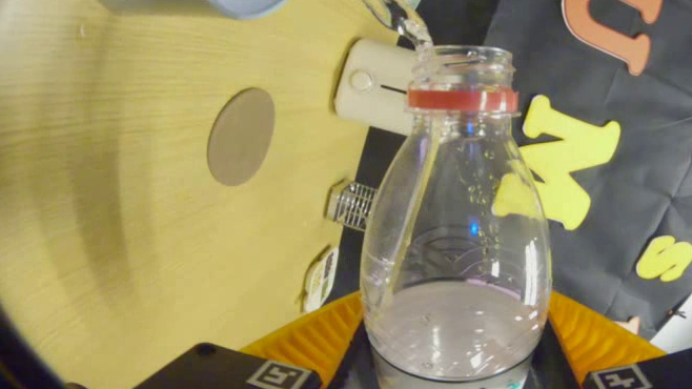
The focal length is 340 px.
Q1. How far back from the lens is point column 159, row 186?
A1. Around 21.6 centimeters.

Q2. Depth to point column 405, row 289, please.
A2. Roughly 9.0 centimeters from the viewpoint.

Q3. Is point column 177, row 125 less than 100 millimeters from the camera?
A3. Nope

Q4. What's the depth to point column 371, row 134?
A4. Close to 78.6 centimeters.

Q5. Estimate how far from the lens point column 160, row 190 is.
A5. That's 21.9 centimeters.

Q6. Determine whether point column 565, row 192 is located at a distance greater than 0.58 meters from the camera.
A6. Yep

